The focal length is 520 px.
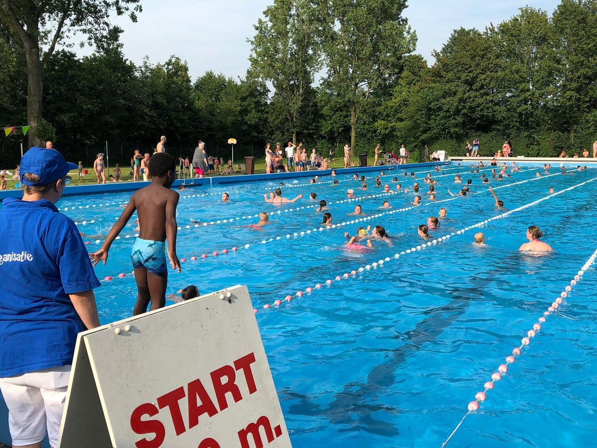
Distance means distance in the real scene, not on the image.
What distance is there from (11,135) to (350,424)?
33.5 m

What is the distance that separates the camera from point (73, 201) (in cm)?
1741

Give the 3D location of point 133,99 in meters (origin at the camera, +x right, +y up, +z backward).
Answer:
(-12.01, 9.14, -38.67)

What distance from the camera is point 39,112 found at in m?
25.6

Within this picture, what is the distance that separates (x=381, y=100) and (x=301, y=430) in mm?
46749

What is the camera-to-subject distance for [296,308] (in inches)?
282

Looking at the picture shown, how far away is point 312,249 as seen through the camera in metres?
10.7

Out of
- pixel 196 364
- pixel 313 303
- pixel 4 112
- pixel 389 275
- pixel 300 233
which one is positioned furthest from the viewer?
pixel 4 112

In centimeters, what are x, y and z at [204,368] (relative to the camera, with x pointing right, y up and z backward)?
(-39, -61, -221)

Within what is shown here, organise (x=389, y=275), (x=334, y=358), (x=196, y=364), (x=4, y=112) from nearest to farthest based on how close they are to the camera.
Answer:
(x=196, y=364), (x=334, y=358), (x=389, y=275), (x=4, y=112)

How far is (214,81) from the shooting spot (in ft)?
194

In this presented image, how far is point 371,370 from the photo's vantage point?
17.2 feet

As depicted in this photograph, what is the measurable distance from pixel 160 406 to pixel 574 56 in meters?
46.6

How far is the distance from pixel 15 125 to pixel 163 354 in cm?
3534

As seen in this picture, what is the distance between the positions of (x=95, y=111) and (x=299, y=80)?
18.5 m

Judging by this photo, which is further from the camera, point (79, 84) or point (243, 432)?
point (79, 84)

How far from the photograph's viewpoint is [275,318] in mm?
6782

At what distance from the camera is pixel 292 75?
46.7 meters

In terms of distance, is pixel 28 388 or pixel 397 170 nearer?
pixel 28 388

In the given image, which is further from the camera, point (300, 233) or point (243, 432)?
point (300, 233)

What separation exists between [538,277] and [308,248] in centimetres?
438

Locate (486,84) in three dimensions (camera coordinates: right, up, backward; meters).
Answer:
(15.67, 11.61, -43.07)

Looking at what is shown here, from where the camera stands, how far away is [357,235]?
10.7m
